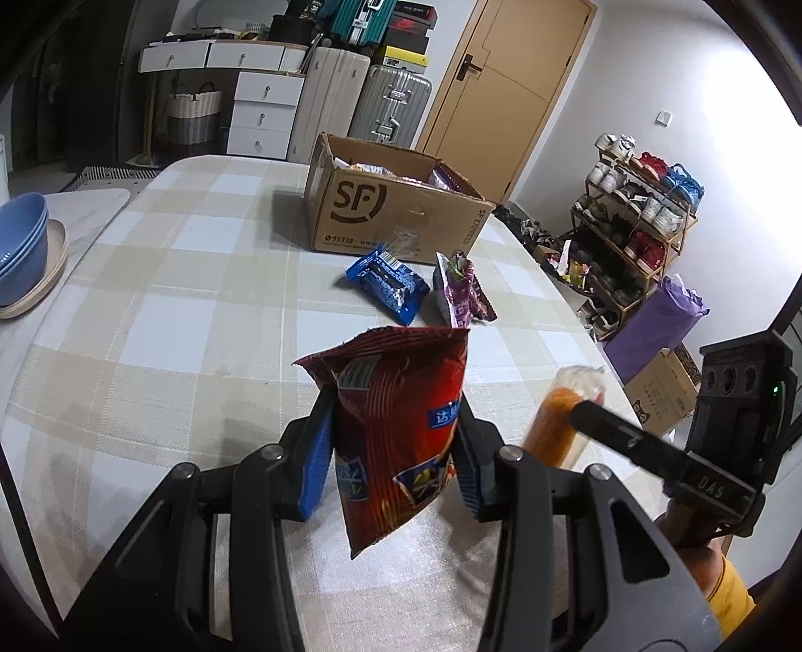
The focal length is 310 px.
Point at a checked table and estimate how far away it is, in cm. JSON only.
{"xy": [176, 311], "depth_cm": 20.8}
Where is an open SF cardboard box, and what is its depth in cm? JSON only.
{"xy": [396, 206], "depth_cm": 32.6}
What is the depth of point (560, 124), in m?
2.065
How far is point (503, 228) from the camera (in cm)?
60.9
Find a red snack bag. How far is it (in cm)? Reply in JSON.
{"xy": [401, 437], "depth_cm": 8.5}
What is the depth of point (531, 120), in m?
2.118
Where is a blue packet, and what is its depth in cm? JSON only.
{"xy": [389, 281], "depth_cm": 29.4}
